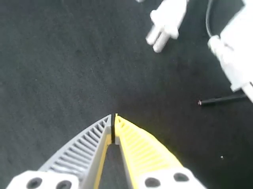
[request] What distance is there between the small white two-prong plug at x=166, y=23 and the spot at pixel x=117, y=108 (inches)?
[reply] approx 2.7 inches
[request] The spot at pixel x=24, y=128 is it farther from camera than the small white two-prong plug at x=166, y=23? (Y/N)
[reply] Y
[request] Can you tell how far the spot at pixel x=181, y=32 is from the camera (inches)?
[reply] 5.3 inches from the camera.
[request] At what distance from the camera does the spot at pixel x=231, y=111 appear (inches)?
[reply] It's roughly 4.9 inches from the lens.
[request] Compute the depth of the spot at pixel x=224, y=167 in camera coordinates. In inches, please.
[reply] Depth: 4.8 inches.
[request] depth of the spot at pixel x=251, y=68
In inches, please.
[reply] Its depth is about 4.3 inches.
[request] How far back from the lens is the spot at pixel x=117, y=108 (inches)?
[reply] Roughly 5.3 inches from the viewpoint.
